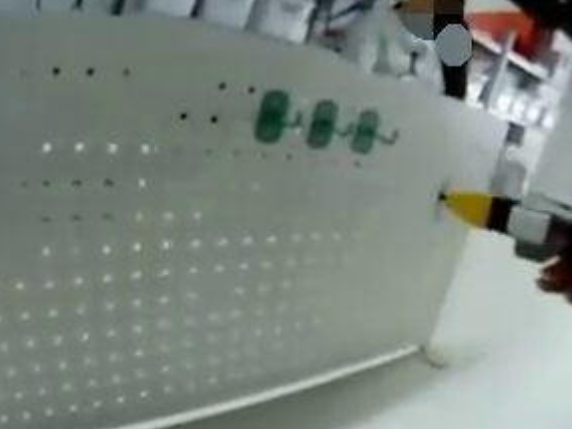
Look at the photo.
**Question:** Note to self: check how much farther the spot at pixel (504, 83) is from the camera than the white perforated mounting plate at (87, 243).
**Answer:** 334.1 centimeters

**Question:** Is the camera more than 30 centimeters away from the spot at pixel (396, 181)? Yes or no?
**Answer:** yes

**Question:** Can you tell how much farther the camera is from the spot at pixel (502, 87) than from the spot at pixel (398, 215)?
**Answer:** 317.1 centimeters

